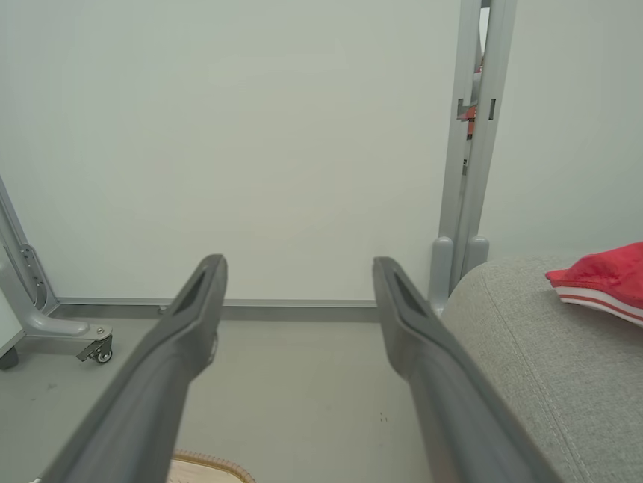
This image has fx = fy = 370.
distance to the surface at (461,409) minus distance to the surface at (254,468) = -489 mm.
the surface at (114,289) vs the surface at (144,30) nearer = The surface at (144,30).
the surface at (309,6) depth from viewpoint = 565 mm.
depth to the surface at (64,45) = 589 mm.
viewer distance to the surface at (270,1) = 561 mm.
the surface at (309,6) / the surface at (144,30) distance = 280 mm.
